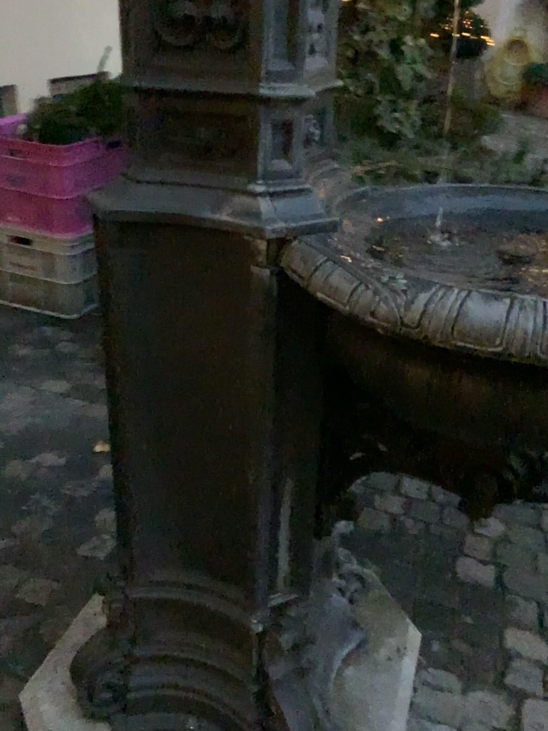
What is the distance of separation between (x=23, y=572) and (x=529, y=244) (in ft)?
4.53

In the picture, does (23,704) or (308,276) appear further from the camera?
(23,704)

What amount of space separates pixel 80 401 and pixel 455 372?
189 cm

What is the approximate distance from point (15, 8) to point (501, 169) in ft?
10.2

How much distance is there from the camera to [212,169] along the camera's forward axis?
3.29 ft

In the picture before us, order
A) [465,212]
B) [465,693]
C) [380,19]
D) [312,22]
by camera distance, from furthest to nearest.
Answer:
[380,19]
[465,693]
[465,212]
[312,22]

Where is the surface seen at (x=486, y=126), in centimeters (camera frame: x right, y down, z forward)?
(78, -87, 273)

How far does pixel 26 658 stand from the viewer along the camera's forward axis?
1.58m

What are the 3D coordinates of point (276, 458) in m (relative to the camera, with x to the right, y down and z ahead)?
(0.00, 0.14, 1.12)

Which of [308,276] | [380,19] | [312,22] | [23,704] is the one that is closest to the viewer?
[308,276]

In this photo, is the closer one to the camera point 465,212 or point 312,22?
point 312,22

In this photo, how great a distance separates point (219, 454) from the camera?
1152mm

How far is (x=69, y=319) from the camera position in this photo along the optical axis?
309 cm

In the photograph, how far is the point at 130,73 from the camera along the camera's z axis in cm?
98

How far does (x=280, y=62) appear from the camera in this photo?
37.0 inches

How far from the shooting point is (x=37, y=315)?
10.2 feet

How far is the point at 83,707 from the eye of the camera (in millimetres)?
1362

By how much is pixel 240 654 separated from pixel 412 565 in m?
0.77

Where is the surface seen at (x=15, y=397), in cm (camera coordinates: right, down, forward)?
(-87, 11, 255)

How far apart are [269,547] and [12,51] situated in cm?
397

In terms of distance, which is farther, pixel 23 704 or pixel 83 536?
pixel 83 536

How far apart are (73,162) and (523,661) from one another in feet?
7.75

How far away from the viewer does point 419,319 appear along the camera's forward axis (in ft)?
2.60
